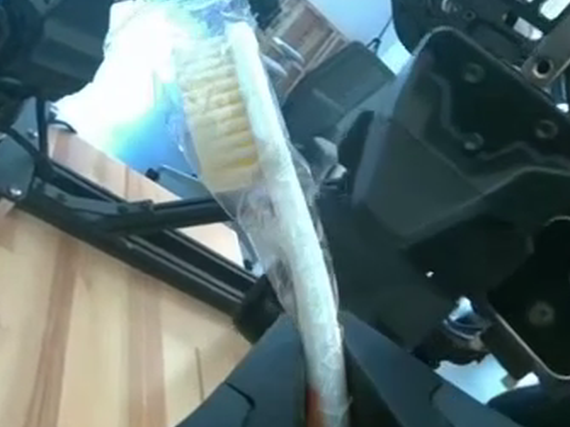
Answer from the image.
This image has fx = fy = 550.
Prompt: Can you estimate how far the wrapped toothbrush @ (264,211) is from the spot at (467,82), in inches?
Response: Best guess: 3.5 inches.

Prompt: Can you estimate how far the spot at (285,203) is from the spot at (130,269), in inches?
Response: Best guess: 18.6 inches.

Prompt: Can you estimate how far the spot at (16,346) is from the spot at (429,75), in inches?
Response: Best guess: 13.5 inches.

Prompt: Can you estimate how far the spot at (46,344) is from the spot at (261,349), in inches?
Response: Best guess: 14.3 inches.

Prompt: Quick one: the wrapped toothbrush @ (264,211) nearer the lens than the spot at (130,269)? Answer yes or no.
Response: Yes

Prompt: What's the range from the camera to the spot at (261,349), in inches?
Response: 3.4 inches or so.

